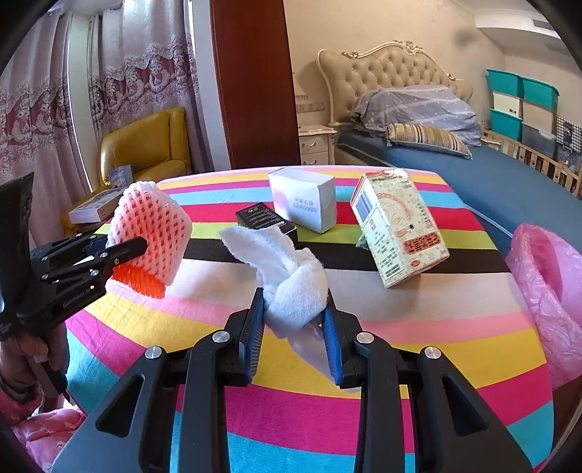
Q1. How far from the camera would you say the spot at pixel [266, 286] is? In centimetres, please. Number only.
A1. 11.1

Q2. how far away is the small black box from the camera in this shot
In centimetres, please. Number only. (Use missing if it's out of view.)
A2. 25.9

Q3. The white rectangular carton near [304, 198] and the spot at pixel [164, 359]: which one is nearer to the camera? (Use missing if it's out of view.)
A3. spot at pixel [164, 359]

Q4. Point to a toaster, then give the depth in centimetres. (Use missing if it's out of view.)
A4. missing

Q5. What's the range from the camera to the crumpled white tissue wad? In centimetres, please. Number only. (Use missing if it's out of view.)
A5. 11.0

